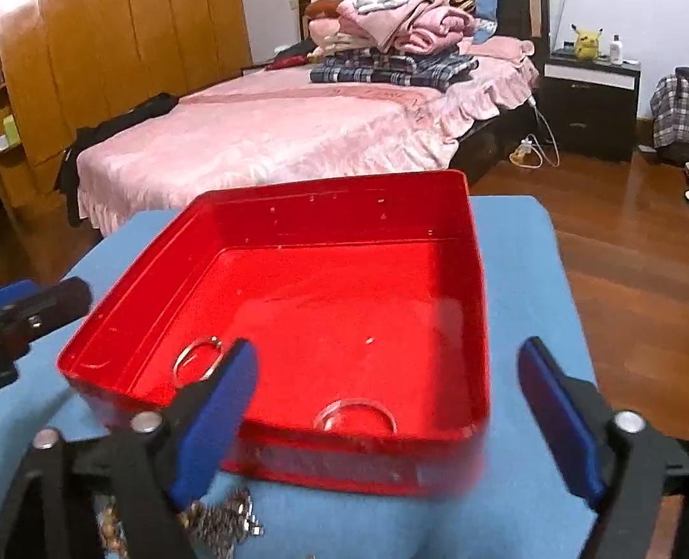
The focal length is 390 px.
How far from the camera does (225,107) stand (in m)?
1.367

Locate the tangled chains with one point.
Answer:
[223,519]

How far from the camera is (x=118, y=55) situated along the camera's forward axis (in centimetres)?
240.0

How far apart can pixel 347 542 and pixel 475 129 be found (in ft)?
4.755

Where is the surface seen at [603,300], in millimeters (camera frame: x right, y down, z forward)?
(696, 71, 892)

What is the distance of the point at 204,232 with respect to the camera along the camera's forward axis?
36.7 centimetres

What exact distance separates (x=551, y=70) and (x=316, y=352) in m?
1.864

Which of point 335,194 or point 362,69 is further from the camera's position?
point 362,69

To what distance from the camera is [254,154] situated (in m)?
0.807

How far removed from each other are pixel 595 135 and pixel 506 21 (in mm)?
855

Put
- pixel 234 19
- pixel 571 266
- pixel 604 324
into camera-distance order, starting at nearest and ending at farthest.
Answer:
pixel 604 324 → pixel 571 266 → pixel 234 19

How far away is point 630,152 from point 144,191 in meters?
1.960

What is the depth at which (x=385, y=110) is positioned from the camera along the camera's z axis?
3.312 feet

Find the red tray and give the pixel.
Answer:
(468,272)

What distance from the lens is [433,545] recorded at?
153mm

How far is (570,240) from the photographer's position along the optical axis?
1118mm

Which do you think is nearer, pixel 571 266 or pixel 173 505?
pixel 173 505

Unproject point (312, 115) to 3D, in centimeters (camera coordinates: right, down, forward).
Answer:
(-9.5, -45.1, 101.5)

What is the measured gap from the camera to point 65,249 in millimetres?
1883
